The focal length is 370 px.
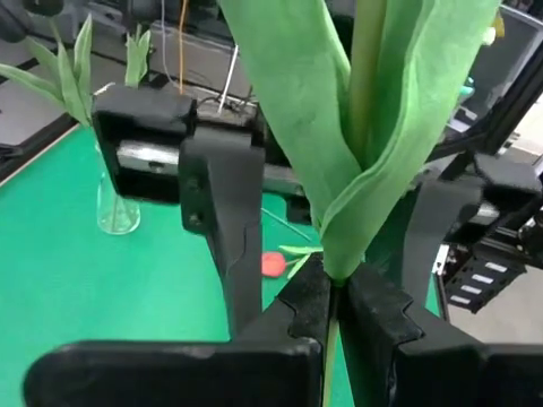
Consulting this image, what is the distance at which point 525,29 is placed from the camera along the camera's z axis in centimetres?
156.9

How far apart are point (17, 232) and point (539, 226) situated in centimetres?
91.1

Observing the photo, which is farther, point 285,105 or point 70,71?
point 70,71

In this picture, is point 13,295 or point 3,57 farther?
point 3,57

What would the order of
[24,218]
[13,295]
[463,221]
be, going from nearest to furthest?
[463,221] → [13,295] → [24,218]

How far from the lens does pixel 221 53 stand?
10.214 ft

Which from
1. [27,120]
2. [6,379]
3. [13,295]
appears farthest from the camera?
[27,120]

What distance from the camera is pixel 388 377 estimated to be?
0.06 metres

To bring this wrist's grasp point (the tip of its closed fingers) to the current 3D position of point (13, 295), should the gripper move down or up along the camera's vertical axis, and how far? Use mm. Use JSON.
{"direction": "down", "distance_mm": 91}

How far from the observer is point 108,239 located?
0.55 m

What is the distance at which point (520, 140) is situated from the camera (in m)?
2.91

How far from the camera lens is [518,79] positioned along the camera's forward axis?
20.23 inches

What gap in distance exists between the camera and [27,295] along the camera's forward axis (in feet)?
1.52

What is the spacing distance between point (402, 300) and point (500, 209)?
10.7 cm

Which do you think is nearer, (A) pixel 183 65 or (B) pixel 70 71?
(B) pixel 70 71

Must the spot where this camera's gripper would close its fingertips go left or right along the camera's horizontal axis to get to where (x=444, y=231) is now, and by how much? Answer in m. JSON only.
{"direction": "right", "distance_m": 0.051}

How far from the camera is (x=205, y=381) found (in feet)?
0.12

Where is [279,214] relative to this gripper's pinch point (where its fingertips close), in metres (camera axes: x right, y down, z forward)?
(-0.002, -0.001, 0.561)

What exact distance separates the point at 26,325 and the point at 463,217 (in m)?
0.48

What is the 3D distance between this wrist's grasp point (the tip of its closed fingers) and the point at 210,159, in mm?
57

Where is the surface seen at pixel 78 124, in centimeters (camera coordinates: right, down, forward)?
(-36.5, -15.0, 72.6)

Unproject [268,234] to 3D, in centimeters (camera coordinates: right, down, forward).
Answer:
(-0.3, 5.3, 62.6)

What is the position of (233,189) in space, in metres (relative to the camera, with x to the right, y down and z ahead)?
(-0.013, -0.005, 0.131)

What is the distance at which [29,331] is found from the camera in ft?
1.43

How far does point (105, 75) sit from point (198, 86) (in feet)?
1.94

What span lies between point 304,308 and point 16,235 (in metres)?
0.57

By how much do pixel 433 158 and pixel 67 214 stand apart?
594 mm
